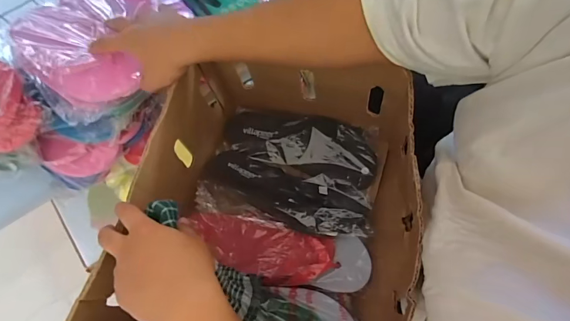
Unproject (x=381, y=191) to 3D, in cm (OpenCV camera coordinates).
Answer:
(14.4, 4.7, 53.5)

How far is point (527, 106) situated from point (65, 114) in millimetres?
528

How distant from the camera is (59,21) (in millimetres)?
513

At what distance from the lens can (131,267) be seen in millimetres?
291

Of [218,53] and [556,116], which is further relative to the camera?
[218,53]

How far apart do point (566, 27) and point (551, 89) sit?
39 mm

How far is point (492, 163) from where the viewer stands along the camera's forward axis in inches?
11.58

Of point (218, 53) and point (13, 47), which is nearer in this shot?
point (218, 53)

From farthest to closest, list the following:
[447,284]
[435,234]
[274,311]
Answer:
[274,311] → [435,234] → [447,284]

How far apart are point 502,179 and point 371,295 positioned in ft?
0.86

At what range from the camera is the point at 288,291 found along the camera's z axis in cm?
49.1

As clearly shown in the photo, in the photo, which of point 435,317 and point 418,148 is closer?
point 435,317

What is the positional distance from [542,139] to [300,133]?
14.04 inches

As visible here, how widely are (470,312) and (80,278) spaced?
1.26 meters

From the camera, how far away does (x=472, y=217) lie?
0.31 metres

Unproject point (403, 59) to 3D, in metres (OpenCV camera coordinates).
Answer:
(0.114, -0.097, 0.343)

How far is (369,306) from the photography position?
47.5 cm

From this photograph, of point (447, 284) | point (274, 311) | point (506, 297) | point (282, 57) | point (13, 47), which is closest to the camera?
point (506, 297)

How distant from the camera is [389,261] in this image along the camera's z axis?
47.9 centimetres

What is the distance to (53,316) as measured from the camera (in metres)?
1.07

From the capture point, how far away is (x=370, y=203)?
540 millimetres

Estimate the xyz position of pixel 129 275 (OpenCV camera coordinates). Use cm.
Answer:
(-12.6, 9.3, 28.9)

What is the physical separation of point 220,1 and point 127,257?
1.241ft
